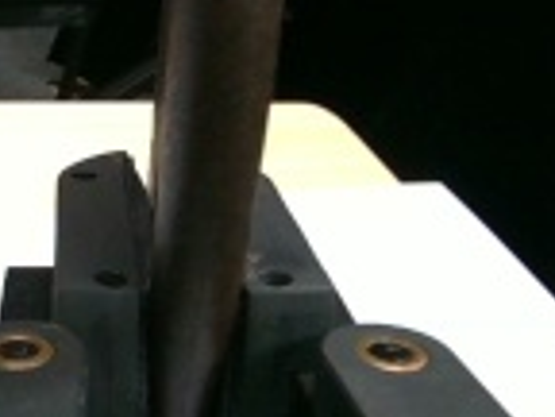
What depth would a depth sensor at the camera report for pixel (x=102, y=171)?
(A) 0.03 meters
(B) 0.12 meters
(C) 0.06 meters
Answer: B
Which is closer: pixel (x=121, y=17), pixel (x=25, y=364)?
(A) pixel (x=25, y=364)
(B) pixel (x=121, y=17)
Answer: A
Pixel (x=360, y=295) or pixel (x=414, y=55): which one is farther away from the camera?
(A) pixel (x=360, y=295)
(B) pixel (x=414, y=55)
Answer: B
